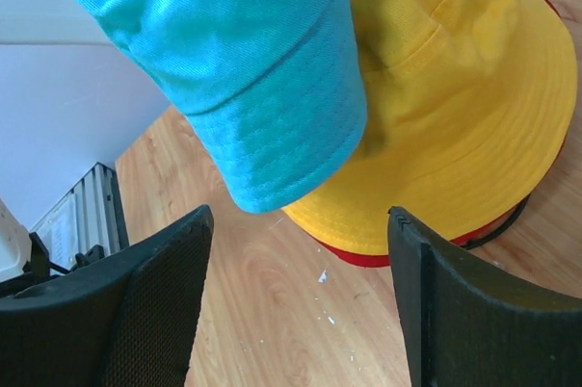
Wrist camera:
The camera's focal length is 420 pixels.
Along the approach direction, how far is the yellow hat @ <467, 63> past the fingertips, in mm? about 76 mm
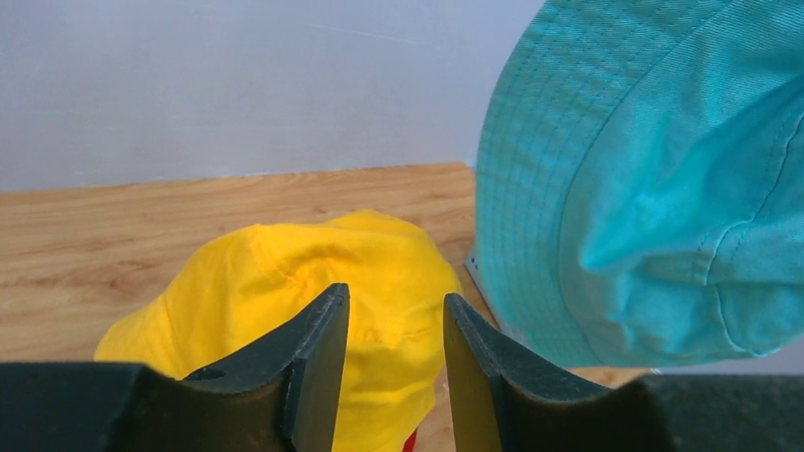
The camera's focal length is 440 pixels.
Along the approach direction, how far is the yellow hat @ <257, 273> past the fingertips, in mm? about 50 mm
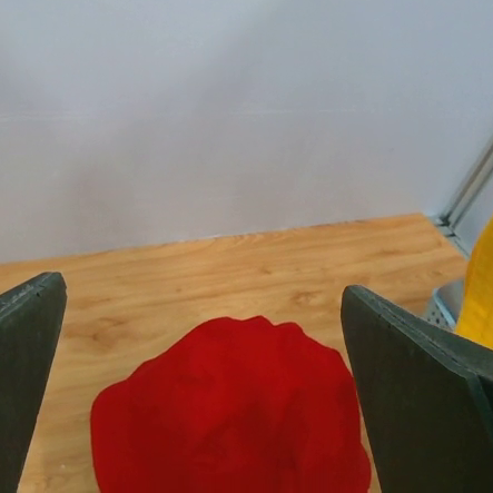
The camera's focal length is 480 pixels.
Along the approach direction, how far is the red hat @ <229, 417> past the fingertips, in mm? about 33 mm
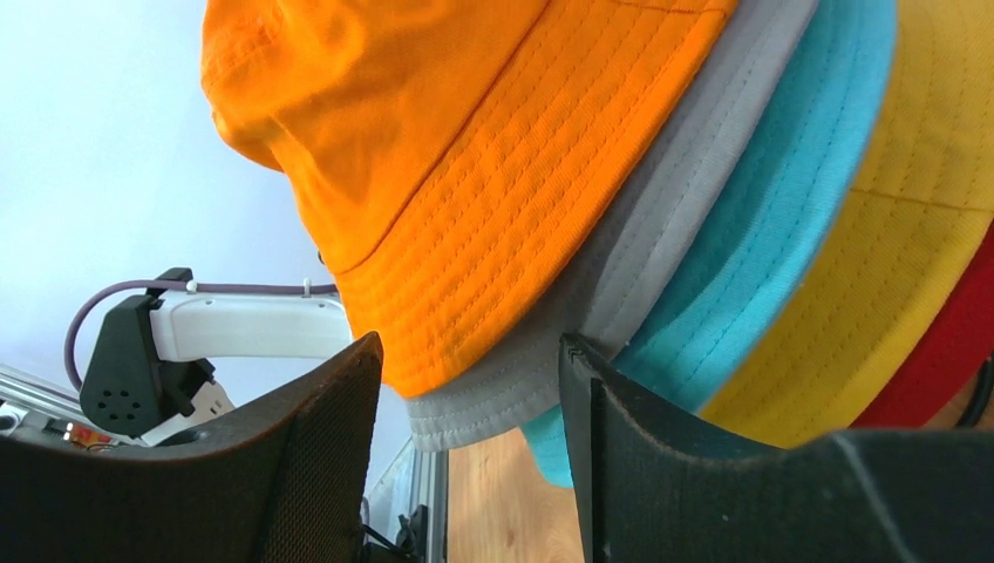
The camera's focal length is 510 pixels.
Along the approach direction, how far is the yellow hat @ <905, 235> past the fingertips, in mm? about 16 mm
